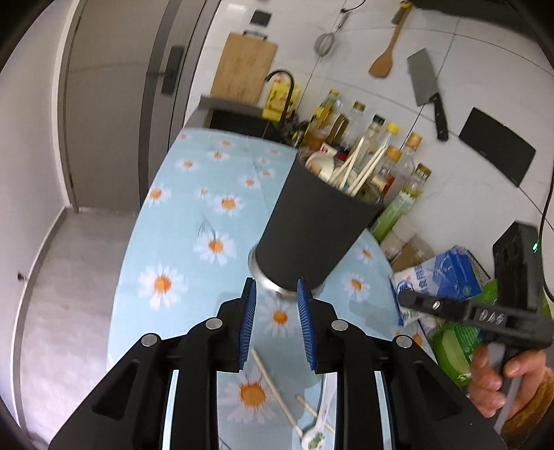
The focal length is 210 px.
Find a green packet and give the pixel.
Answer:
[456,350]

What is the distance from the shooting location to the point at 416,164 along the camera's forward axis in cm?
41.1

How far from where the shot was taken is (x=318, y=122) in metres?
0.628

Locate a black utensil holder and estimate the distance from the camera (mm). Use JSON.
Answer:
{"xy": [311, 228], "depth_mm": 205}

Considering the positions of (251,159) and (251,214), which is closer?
(251,214)

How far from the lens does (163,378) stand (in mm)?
56

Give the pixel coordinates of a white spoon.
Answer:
[317, 428]

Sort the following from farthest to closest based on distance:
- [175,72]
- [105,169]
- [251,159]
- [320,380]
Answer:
[105,169] > [175,72] > [251,159] > [320,380]

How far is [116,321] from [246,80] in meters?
1.123

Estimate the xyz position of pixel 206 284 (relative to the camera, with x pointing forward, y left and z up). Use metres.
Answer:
(0.245, 0.088, -0.065)

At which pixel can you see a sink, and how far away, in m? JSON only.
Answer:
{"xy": [239, 119], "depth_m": 0.966}

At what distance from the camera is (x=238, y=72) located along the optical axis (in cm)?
83.9

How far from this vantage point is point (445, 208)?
1.120ft

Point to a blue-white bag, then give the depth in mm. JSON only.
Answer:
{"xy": [446, 277], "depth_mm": 283}

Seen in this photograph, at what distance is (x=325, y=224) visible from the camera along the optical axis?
19.7cm

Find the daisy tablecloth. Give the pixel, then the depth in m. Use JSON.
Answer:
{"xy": [194, 215], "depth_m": 0.326}

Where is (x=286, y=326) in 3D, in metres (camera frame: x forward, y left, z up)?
(0.240, -0.009, -0.115)

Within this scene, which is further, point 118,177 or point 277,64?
point 118,177

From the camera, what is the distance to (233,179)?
44.4cm

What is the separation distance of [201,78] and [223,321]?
1171 mm

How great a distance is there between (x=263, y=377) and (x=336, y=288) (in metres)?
0.179

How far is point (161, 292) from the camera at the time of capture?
0.214 m

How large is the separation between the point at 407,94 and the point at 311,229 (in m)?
0.528
